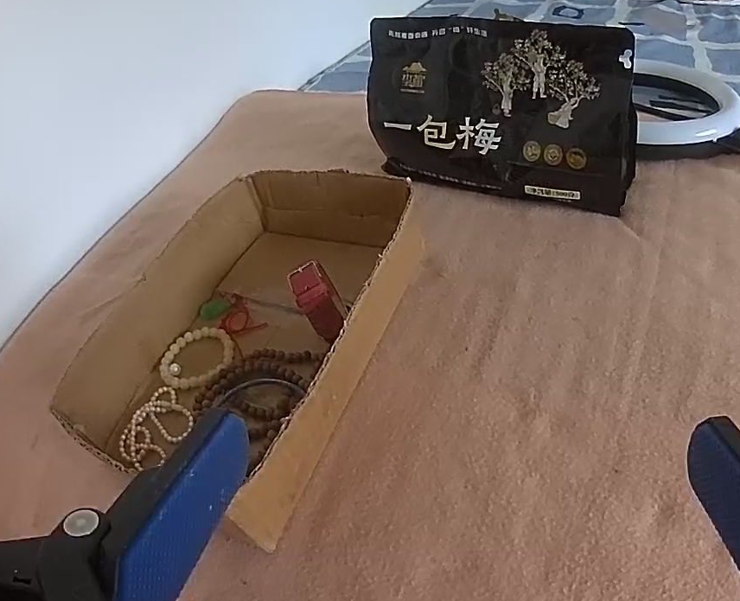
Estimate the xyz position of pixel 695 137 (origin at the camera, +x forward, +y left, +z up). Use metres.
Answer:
(0.405, -0.295, 0.148)

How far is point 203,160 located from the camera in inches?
24.49

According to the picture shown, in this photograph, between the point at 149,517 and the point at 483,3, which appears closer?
the point at 149,517

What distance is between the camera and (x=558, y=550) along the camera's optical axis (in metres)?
0.229

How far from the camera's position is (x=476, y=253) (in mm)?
398

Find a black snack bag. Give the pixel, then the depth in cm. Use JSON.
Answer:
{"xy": [503, 111], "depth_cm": 40.5}

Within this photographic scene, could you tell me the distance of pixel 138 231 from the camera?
0.543 meters

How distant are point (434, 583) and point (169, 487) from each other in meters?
0.191

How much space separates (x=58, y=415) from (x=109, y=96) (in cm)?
39.9

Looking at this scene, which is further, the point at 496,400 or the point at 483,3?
the point at 483,3

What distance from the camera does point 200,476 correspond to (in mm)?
98

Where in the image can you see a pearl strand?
(165, 422)

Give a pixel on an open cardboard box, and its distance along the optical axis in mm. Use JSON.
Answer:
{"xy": [365, 323], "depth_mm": 316}

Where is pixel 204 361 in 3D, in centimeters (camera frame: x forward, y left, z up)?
(37.6, 12.2, -4.5)

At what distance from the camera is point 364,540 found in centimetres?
26.0

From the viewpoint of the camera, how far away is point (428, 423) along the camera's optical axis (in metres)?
0.303

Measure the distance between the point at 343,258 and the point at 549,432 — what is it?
21.6 centimetres

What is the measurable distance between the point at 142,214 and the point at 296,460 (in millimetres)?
411

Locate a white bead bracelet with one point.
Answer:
(198,355)

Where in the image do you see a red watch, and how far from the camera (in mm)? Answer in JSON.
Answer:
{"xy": [317, 297], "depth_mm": 320}

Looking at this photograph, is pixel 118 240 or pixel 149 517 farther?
pixel 118 240

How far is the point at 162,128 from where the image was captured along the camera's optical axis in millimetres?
609
